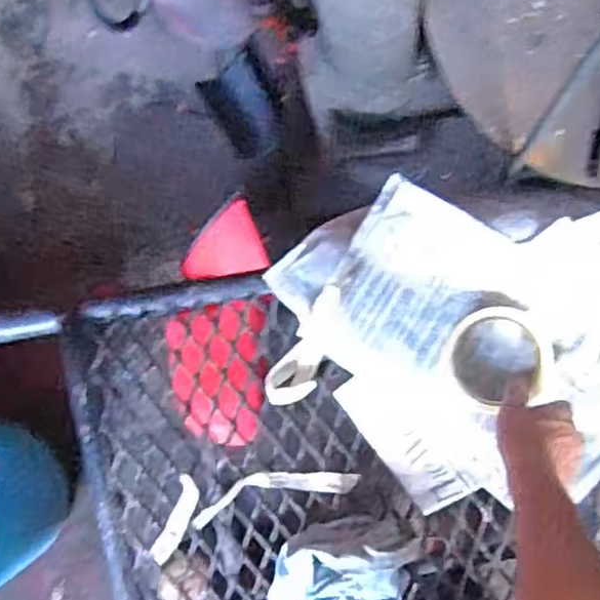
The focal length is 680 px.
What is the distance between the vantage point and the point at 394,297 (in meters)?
0.66

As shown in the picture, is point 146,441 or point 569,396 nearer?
point 569,396

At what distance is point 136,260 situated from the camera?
1317 mm

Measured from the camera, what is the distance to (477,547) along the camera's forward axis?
0.64m

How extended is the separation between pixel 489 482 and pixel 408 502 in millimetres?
83

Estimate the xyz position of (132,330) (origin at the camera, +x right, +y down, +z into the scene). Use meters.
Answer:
(-0.160, 0.037, 0.707)

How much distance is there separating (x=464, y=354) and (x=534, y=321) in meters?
0.07

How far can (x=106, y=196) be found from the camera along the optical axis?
1325mm

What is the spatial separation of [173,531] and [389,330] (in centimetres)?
29.1

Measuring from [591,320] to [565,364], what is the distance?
49 mm

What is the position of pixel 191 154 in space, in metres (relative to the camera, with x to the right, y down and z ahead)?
(-0.176, -0.239, 1.261)

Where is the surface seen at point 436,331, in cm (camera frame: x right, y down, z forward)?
(13.4, 3.4, 64.8)

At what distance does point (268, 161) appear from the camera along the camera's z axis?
3.953ft

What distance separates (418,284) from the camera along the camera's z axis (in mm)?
653

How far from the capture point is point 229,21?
3.809 feet

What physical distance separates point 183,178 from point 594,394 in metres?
0.86

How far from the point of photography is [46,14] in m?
1.30

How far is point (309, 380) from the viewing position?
2.171 feet

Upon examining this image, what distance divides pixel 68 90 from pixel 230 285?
765mm
